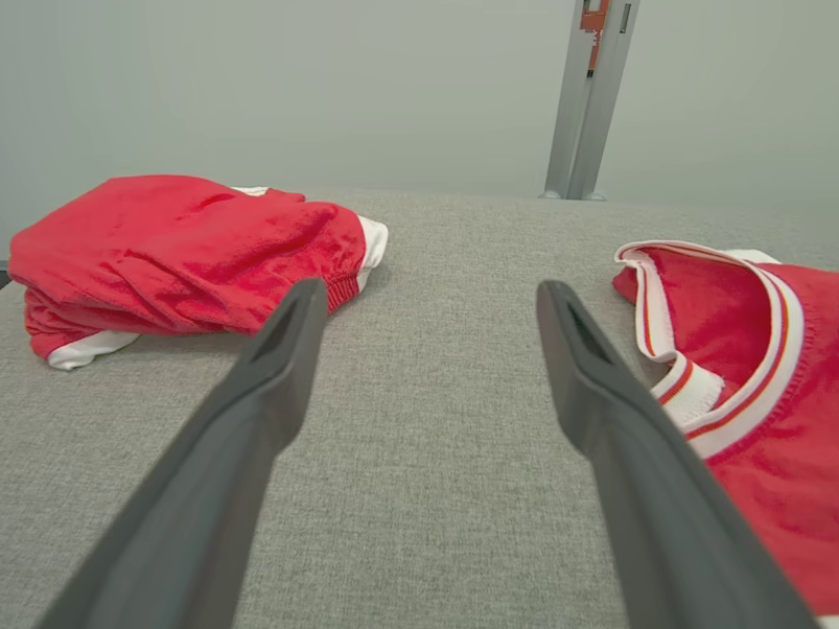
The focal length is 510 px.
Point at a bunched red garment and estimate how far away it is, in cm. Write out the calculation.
Position in the image: (185, 258)
Endpoints: (24, 288), (370, 219)
Apparent span = √((370 - 24)² + (288 - 219)²) = 353 px
Physical span ≈ 18.2 cm
Distance from the camera = focal length · physical span / apparent span = 510 · 18.2 / 353 = 26.3 cm
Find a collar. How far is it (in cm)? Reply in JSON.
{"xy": [720, 347], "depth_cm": 25.7}
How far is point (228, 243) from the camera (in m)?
0.273
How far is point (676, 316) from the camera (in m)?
0.276
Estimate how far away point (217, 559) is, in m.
0.063
